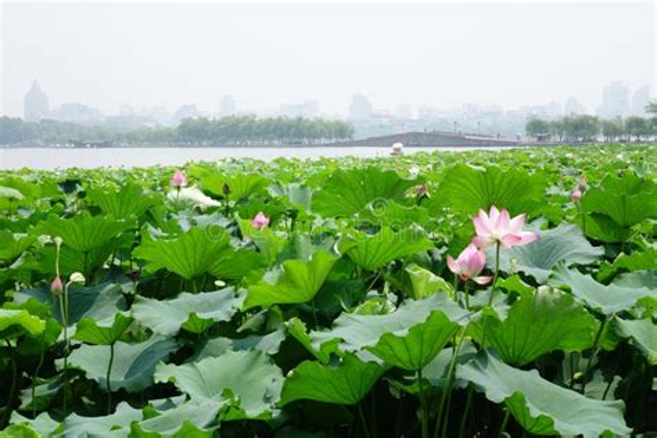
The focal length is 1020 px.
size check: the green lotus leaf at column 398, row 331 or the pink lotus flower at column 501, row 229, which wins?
green lotus leaf
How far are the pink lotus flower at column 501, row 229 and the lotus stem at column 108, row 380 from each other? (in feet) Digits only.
4.5
